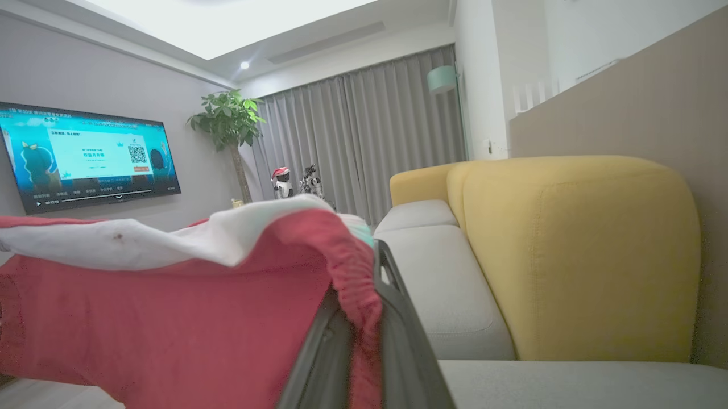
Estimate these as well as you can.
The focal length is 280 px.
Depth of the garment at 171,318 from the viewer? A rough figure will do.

13cm

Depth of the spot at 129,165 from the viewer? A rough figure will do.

232cm

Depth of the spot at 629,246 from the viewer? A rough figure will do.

47cm

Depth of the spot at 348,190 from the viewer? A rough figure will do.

400cm

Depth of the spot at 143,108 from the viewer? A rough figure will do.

258cm

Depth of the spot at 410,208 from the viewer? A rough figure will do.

255cm

